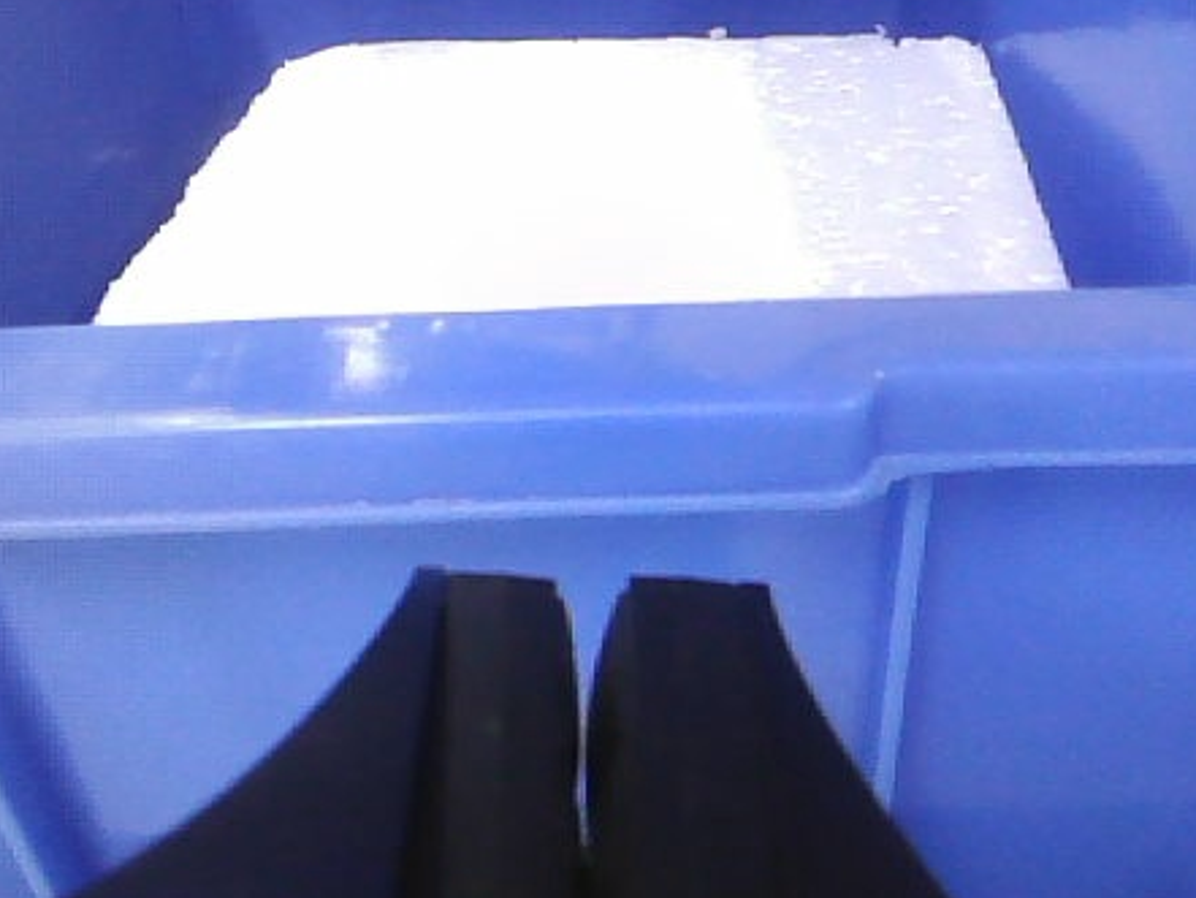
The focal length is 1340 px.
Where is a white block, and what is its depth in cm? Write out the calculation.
Location: (668, 120)
Endpoints: (191, 186), (1021, 156)
Size in the image = √((1021 − 191)² + (186 − 156)²) = 831 px
Actual size ≈ 24.3 cm
Distance = focal length × actual size / size in the image = 1340 × 24.3 / 831 = 39.2 cm
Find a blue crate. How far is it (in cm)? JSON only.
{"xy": [1102, 554], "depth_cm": 18.1}
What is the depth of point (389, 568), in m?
0.169
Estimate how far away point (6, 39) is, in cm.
39.5
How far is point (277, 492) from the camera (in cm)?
13.4
